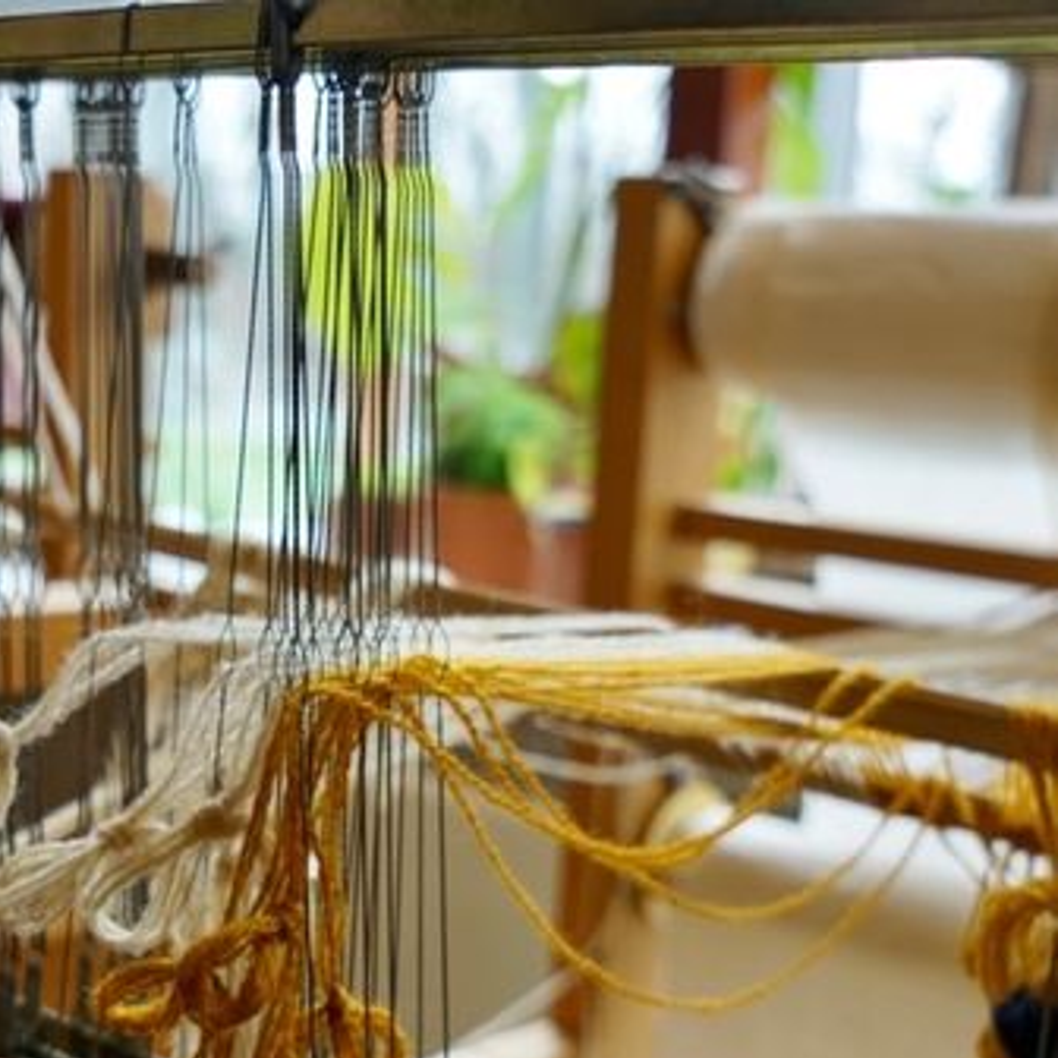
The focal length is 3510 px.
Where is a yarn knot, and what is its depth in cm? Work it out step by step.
Position in the image: (199, 980)
Edges: (102, 1015), (284, 949)
Apparent span = √((284 - 102)² + (1015 - 949)²) = 194 px
Physical span ≈ 6.3 cm
Distance = focal length · physical span / apparent span = 3510 · 6.3 / 194 = 114.0 cm
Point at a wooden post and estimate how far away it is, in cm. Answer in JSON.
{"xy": [625, 577], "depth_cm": 223.9}
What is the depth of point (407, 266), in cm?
113.0
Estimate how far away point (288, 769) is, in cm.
113.0
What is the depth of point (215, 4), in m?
1.125
